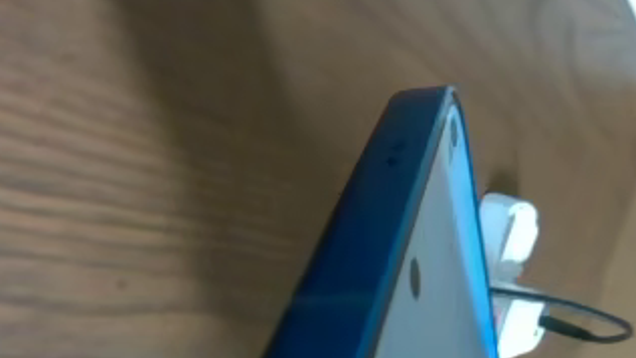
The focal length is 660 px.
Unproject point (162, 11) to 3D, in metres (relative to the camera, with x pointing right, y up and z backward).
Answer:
(-0.049, 0.053, -0.229)

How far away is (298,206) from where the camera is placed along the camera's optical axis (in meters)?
0.304

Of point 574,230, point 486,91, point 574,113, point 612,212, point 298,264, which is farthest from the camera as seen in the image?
point 612,212

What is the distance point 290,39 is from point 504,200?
0.761 feet

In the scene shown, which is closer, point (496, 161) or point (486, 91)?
point (486, 91)

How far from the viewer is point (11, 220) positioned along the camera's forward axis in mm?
208

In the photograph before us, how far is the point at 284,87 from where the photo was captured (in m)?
0.279

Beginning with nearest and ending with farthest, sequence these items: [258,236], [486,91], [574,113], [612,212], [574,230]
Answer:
[258,236], [486,91], [574,113], [574,230], [612,212]

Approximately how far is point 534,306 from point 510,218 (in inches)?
2.47

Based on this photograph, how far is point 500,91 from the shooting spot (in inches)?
16.88

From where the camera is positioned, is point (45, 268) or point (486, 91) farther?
point (486, 91)

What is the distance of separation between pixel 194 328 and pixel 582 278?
55.8 centimetres

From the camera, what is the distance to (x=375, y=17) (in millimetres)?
312

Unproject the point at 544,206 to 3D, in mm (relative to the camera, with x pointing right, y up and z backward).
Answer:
(197, -23, -550)

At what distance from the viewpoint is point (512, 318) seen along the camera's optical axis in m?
0.412

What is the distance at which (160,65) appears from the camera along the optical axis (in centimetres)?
23.3

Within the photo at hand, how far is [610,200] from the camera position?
28.04 inches

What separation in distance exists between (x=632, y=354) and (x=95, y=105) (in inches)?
28.89

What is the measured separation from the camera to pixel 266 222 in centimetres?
29.1

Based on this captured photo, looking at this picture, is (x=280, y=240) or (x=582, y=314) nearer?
(x=280, y=240)

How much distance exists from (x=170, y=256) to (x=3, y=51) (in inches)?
3.61

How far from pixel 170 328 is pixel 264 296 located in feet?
0.166

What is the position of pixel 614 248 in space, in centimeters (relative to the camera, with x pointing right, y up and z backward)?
(37.7, -8.6, -78.2)
